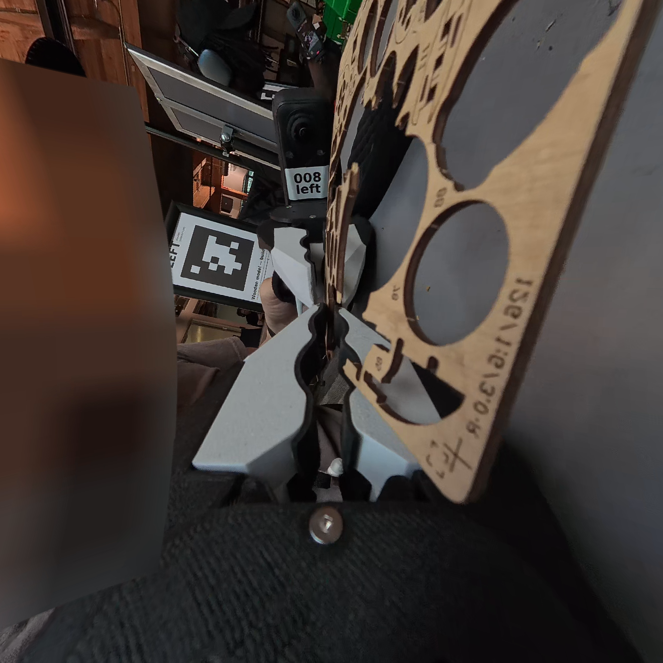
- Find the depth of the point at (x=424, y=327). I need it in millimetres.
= 132
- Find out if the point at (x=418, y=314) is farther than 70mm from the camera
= Yep.
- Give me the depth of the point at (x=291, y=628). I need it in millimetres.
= 39
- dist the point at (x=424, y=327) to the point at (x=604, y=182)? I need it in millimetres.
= 76
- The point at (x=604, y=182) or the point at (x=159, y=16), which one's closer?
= point at (x=604, y=182)
